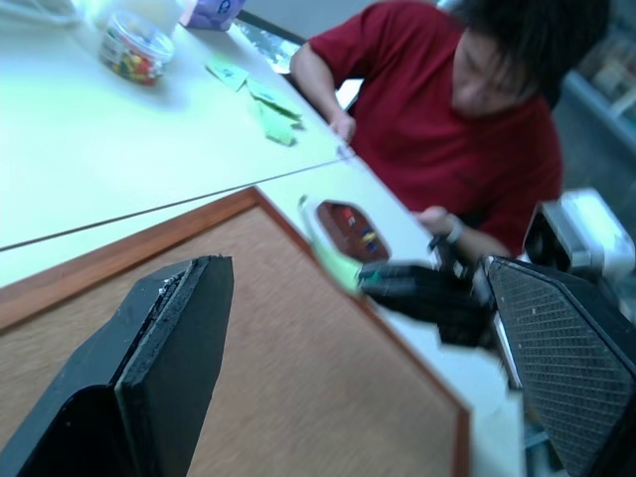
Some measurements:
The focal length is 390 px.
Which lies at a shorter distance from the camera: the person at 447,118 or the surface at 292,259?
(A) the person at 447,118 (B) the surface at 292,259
(B) the surface at 292,259
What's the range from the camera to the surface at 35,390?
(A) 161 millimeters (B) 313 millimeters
(A) 161 millimeters
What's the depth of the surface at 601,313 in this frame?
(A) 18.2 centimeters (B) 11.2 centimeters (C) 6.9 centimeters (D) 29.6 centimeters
(C) 6.9 centimeters
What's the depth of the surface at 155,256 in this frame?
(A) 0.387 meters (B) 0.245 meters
(B) 0.245 meters
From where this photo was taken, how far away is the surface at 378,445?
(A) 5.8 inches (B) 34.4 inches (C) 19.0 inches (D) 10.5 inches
(D) 10.5 inches
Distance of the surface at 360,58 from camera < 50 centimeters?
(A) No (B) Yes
(A) No
